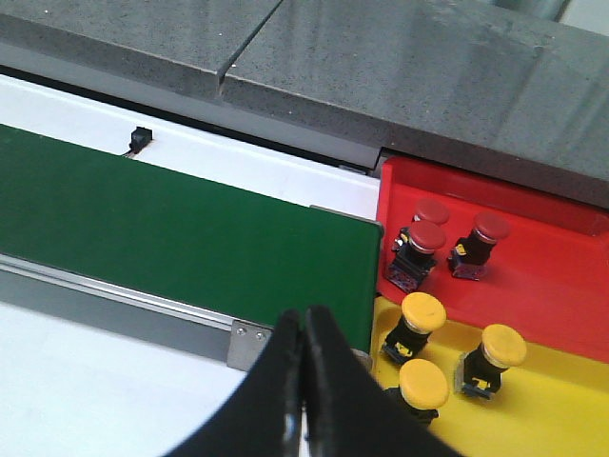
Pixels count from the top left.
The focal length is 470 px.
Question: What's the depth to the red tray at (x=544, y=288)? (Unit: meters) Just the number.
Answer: 0.547

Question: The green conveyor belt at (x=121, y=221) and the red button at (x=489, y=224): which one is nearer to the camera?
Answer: green conveyor belt

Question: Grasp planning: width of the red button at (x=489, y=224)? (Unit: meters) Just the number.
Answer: 0.037

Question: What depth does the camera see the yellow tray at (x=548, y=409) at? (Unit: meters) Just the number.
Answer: 0.432

